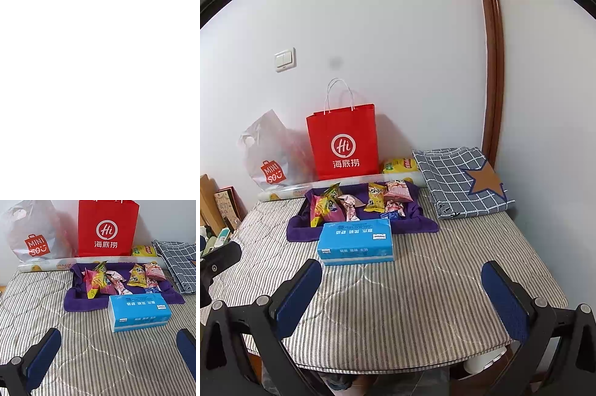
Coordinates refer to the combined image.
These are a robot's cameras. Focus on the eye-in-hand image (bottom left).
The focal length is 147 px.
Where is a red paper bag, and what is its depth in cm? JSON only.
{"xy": [108, 228], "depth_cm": 53.8}
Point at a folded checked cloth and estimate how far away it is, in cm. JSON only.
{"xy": [188, 266], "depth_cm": 62.0}
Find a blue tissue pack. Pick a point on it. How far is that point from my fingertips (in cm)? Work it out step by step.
Where the fingertips would meet: pixel (118, 326), depth ≈ 13.1 cm
Blue tissue pack: pixel (139, 312), depth ≈ 35.3 cm
Ahead = object depth - fingertip depth = 35.3 - 13.1 = 22.2 cm
Right of the fingertips ≈ 5.0 cm
Down from the fingertips ≈ 2.3 cm
Total distance = √(ahead² + right² + down²) = √(22.2² + 5.0² + 2.3²) = 22.9 cm
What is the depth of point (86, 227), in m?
0.52
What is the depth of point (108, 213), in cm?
49.8
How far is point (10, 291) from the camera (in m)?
0.43
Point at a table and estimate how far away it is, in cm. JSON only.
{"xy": [97, 361], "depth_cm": 29.7}
